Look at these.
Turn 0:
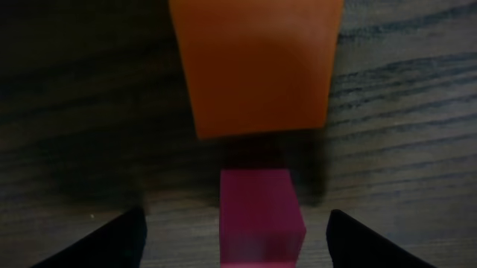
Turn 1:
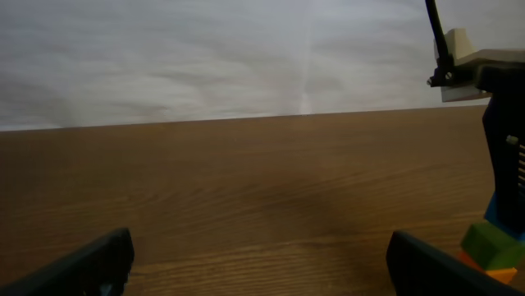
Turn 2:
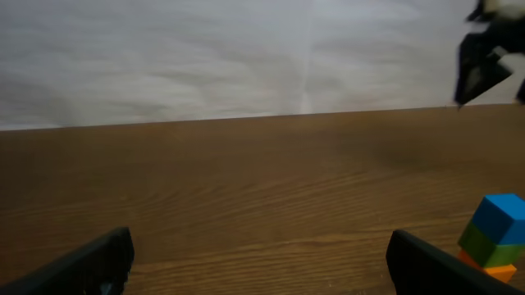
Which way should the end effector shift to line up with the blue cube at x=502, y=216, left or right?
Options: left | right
right
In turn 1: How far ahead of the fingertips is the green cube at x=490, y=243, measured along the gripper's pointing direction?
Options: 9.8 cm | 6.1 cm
9.8 cm
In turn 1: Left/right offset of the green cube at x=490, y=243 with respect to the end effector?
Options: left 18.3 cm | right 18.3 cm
right 18.3 cm
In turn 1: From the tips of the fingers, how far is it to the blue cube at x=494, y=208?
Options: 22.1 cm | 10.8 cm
22.1 cm
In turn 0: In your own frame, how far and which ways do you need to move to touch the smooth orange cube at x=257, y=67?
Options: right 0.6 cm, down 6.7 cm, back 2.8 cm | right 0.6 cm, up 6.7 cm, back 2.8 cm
right 0.6 cm, up 6.7 cm, back 2.8 cm
